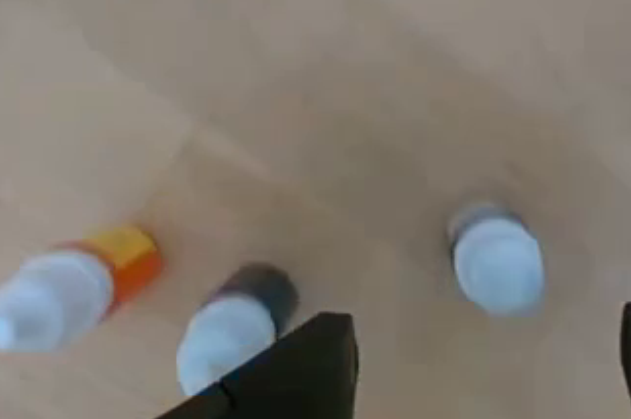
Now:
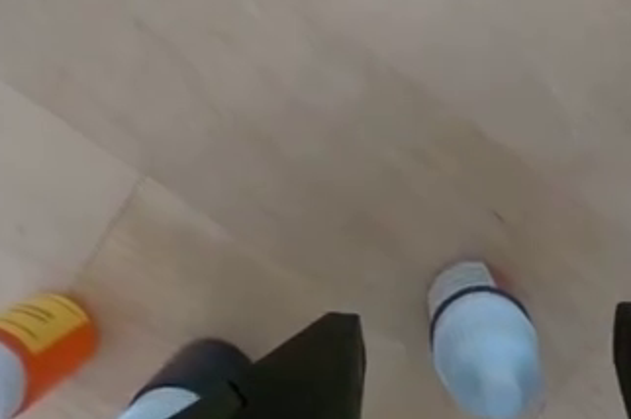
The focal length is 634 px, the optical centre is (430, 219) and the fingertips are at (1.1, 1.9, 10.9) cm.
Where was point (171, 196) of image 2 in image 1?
[222, 143]
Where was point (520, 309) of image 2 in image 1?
[529, 230]
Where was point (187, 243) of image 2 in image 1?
[236, 182]
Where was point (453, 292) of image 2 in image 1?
[471, 220]
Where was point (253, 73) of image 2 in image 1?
[294, 36]
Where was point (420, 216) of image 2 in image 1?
[440, 158]
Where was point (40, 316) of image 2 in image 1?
[119, 239]
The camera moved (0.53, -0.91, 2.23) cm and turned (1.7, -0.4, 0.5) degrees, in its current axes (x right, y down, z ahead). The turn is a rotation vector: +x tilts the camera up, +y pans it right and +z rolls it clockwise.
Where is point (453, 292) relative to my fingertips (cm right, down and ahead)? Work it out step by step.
Same point in image 1: (471, 220)
Lens distortion: small
Without the rotation = (471, 220) rotated by (-1.7, 0.4, -0.5) degrees = (476, 238)
Disparity in y = 238 - 292 = -54 px
Pixels from centre = 238 - 219 = 19 px
Depth = (focal length · move down - pixels from centre · move ahead) / disparity = (634 · (-0.91) - 19 · 2.23) / (-54) = (-576.94 - 42.37) / (-54) = -619.31 / (-54) = 11.5 cm
Right of the camera = (x - centre x) · depth / focal length = (453 - 430) · 11.5 / 634 = 0.4 cm
Down from the camera = (y - centre y) · depth / focal length = (292 - 219) · 11.5 / 634 = 1.3 cm
From the fingertips = (right, down, depth) - fingertips = (0.4, 1.3, 11.5) - (1.1, 1.9, 10.9) = (-0.7, -0.6, 0.6) cm
Between the fingers? maybe
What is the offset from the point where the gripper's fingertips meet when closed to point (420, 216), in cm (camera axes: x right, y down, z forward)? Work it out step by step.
Same point in image 1: (440, 158)
Lens distortion: small
Without the rotation = (440, 158) rotated by (-1.7, 0.4, -0.5) degrees = (444, 177)
Disparity in y = 177 - 216 = -39 px
Pixels from centre = 177 - 219 = -42 px
Depth = (focal length · move down - pixels from centre · move ahead) / disparity = (634 · (-0.91) - (-42) · 2.23) / (-39) = (-576.94 - (-93.66)) / (-39) = -483.28 / (-39) = 12.4 cm
Right of the camera = (x - centre x) · depth / focal length = (420 - 430) · 12.4 / 634 = -0.2 cm
Down from the camera = (y - centre y) · depth / focal length = (216 - 219) · 12.4 / 634 = -0.1 cm
From the fingertips = (right, down, depth) - fingertips = (-0.2, -0.1, 12.4) - (1.1, 1.9, 10.9) = (-1.3, -2.0, 1.5) cm
Between the fingers? no
